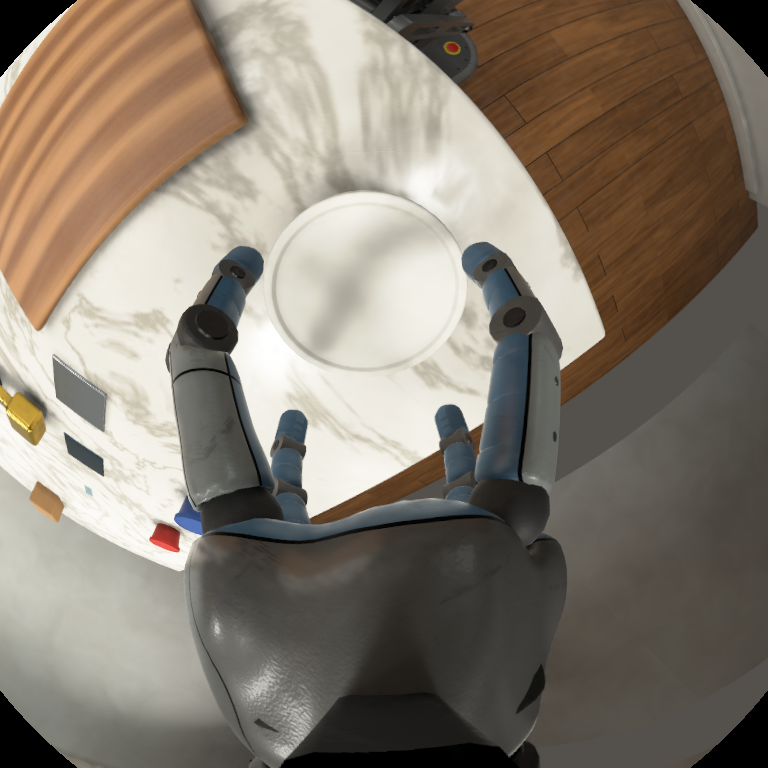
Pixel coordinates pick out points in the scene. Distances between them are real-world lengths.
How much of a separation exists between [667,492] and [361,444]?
2.909m

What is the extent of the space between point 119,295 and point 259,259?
0.234 metres

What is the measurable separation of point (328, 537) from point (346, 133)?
8.34 inches

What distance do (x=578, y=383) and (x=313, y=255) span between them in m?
1.966

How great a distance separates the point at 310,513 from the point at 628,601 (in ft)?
9.176

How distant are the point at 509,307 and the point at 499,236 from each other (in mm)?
169

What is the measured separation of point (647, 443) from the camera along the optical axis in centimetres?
195.9

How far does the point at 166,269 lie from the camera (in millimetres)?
188

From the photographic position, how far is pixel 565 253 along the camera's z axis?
20.2cm

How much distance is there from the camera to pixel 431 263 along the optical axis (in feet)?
0.453

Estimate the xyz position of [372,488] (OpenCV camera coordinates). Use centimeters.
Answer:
(-9.1, 82.7, 224.6)

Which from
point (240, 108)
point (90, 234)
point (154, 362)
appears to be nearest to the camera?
point (240, 108)

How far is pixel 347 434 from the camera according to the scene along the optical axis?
1.101 feet

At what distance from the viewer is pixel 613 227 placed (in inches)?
37.67

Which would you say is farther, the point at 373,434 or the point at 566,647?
the point at 566,647

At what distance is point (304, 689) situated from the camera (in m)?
0.021

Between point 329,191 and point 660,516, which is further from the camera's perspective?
point 660,516

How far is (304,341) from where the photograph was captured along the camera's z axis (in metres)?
0.164

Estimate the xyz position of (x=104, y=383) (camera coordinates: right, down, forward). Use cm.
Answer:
(-35.5, -0.1, 25.8)

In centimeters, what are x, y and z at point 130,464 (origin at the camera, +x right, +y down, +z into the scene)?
(-45.1, 14.3, 37.7)

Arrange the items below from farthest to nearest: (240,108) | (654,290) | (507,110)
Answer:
1. (654,290)
2. (507,110)
3. (240,108)

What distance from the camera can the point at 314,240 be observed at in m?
0.126

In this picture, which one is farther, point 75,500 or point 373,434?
point 75,500
